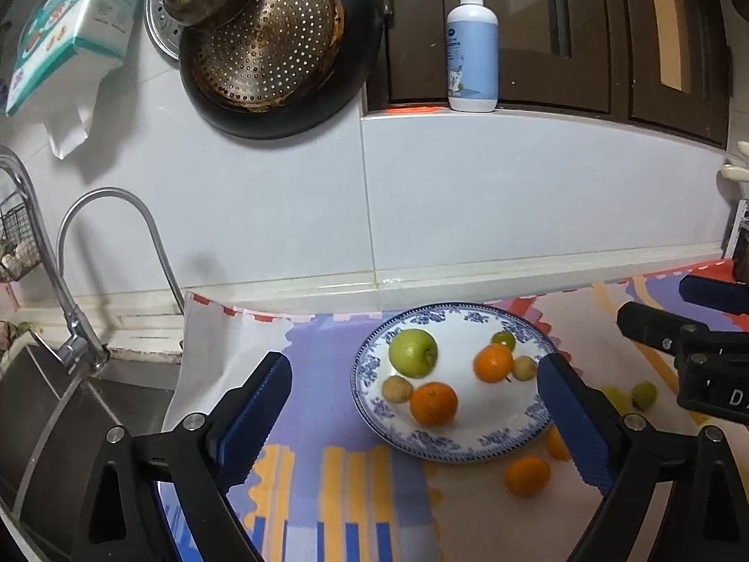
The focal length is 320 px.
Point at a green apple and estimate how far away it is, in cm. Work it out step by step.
Pixel: (413, 352)
Edge pixels: (387, 353), (437, 353)
Apparent size = 437 − 387 = 50 px
True size ≈ 5.0 cm
Distance = focal length × true size ÷ apparent size = 320 × 5.0 ÷ 50 = 32.0 cm
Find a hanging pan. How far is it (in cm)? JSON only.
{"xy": [277, 48], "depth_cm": 22.7}
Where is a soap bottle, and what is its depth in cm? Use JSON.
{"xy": [471, 53], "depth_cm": 29.3}
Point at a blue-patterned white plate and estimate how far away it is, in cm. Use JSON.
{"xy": [470, 445], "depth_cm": 23.4}
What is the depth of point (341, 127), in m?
0.313
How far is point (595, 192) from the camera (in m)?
0.378
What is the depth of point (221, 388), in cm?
30.2
